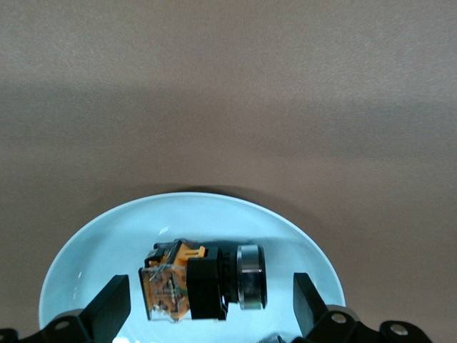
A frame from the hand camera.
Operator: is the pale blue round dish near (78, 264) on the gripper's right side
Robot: Nope
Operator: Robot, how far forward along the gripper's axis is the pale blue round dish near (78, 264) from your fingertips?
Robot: Approx. 0.6 centimeters
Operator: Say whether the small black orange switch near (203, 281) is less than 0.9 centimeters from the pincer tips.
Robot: Nope
